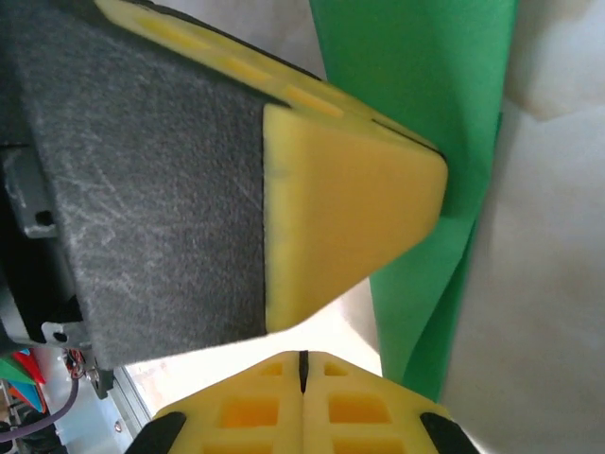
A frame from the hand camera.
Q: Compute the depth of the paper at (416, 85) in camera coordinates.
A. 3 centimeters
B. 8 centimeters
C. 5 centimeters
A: B
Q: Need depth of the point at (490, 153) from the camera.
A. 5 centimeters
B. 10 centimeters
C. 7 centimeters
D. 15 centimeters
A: C
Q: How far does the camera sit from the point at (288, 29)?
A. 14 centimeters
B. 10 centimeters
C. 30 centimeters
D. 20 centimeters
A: B
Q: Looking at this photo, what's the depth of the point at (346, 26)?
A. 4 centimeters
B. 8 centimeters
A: B
